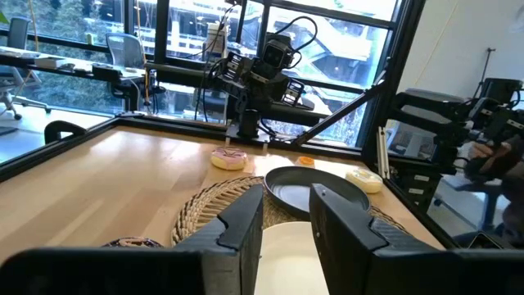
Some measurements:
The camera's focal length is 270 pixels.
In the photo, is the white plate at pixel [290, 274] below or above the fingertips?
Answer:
below
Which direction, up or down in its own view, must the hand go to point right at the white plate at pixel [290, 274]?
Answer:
down
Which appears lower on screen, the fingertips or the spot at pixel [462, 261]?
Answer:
the spot at pixel [462, 261]
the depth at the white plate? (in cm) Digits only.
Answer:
31.2
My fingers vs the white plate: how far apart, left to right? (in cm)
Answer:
right by 2.0
